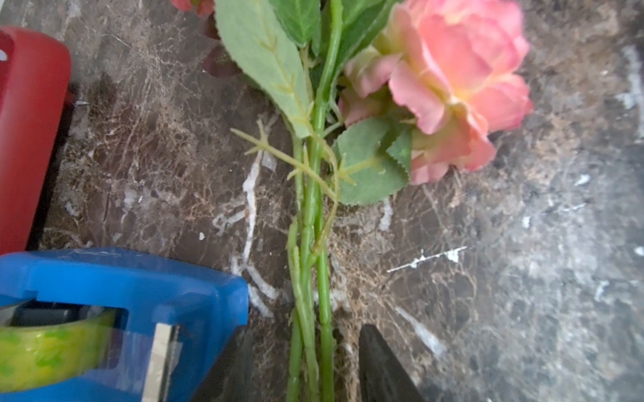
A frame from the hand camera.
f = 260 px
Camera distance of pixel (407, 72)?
It's 0.09 m away.
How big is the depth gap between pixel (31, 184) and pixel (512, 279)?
Approximately 0.04 m.
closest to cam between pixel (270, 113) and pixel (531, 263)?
Pixel (531, 263), it seems.
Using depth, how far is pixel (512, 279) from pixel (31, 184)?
Looks like 0.27 m.
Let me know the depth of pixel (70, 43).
Looks like 0.20 m.
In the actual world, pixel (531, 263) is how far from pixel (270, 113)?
Straight line: 0.14 m.
